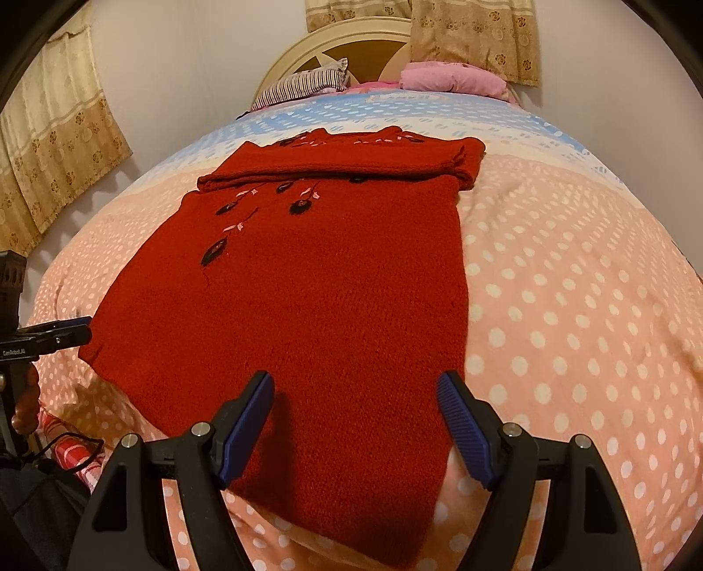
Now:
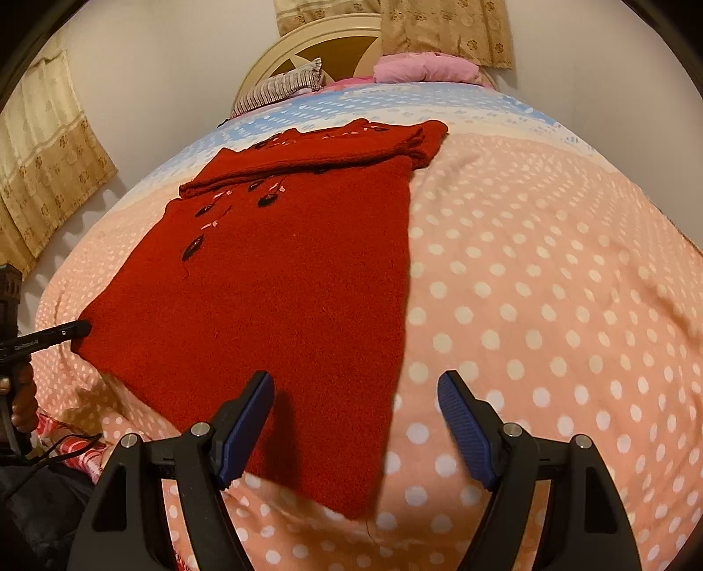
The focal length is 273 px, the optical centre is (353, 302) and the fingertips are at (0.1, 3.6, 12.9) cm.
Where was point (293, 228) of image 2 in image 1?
[329, 242]
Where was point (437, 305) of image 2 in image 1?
[492, 347]
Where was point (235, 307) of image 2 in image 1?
[262, 327]
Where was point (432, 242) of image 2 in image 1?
[487, 279]
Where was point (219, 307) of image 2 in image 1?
[243, 325]
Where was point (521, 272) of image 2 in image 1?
[569, 319]
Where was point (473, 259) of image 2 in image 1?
[527, 301]
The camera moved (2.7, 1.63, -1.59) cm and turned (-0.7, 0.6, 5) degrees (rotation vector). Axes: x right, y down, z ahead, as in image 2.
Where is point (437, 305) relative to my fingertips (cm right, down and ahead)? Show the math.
Match in image 1: (492, 347)
Lens distortion: too large to triangulate
Estimated depth ≈ 14.1 cm
Right of the camera ≈ 4.5 cm
Down from the camera ≈ 0.1 cm
Offset = (right, down, depth) − fingertips = (4.5, 0.1, 14.1) − (0.1, 3.6, 12.9) = (4.4, -3.5, 1.2) cm
Would closing now pinch that exact spot? no
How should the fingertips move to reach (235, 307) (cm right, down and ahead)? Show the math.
Match in image 1: (262, 327)
Lens distortion: too large to triangulate
Estimated depth ≈ 16.5 cm
Right of the camera ≈ -7.7 cm
Down from the camera ≈ 0.3 cm
Offset = (right, down, depth) − fingertips = (-7.7, 0.3, 16.5) − (0.1, 3.6, 12.9) = (-7.8, -3.3, 3.6) cm
Would closing now pinch that exact spot? no
